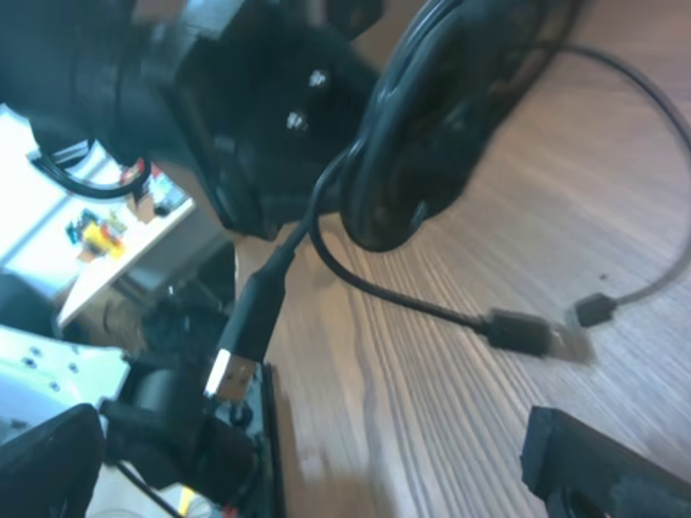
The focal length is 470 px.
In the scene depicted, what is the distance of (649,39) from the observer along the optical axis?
1.689ft

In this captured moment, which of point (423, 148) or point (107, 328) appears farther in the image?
point (107, 328)

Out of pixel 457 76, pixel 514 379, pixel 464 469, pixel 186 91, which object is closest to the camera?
pixel 457 76

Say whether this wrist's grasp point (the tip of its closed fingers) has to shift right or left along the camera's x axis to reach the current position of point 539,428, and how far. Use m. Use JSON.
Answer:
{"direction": "right", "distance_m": 0.044}

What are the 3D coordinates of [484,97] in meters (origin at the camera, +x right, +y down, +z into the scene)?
(0.034, -0.040, 0.116)

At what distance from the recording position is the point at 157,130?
17.1 cm

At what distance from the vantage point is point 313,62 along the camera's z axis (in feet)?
0.56

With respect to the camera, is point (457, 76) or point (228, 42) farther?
point (228, 42)

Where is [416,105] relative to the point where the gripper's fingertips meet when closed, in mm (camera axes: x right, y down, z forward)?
(21, -70, 13)

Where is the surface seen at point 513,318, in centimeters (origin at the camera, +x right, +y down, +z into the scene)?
(13.5, 4.8, 38.3)

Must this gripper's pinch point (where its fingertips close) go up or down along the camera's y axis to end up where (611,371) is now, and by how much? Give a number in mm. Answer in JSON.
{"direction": "down", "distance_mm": 38}

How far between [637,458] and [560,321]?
30.4 centimetres

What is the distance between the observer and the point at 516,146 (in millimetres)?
539

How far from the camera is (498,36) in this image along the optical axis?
4.06 inches

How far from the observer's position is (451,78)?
0.11 meters

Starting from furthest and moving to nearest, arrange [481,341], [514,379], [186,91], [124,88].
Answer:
[481,341] > [514,379] > [124,88] > [186,91]

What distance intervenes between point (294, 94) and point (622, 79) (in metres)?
0.47

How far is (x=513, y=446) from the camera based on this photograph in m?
0.32

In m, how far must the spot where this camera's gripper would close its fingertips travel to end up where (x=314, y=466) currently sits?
0.35

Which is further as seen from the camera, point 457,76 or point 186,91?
point 186,91

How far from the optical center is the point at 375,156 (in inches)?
4.52

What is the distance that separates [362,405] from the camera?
423mm

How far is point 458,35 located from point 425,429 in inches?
12.72

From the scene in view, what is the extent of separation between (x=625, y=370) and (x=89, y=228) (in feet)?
7.01

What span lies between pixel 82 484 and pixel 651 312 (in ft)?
1.13

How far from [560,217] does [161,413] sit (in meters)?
0.37

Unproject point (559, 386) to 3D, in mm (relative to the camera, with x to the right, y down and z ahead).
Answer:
(144, 86, 323)
